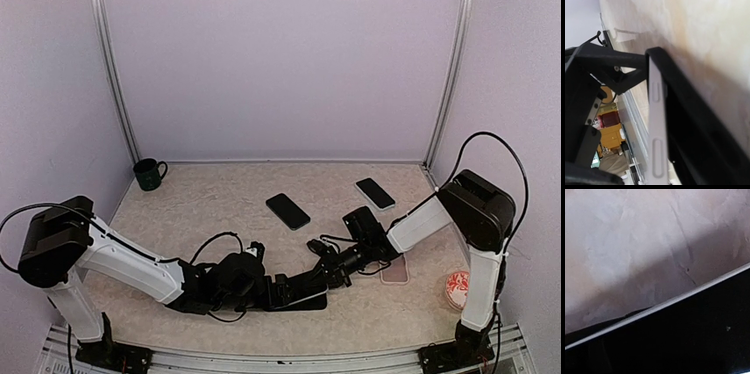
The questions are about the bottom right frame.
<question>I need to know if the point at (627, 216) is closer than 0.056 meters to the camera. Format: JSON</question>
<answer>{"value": false}</answer>
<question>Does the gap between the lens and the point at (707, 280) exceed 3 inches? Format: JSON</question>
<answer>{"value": true}</answer>
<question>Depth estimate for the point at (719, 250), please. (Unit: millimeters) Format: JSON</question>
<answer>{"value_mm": 172}</answer>
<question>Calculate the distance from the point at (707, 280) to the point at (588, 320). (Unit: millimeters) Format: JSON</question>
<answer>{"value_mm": 78}</answer>
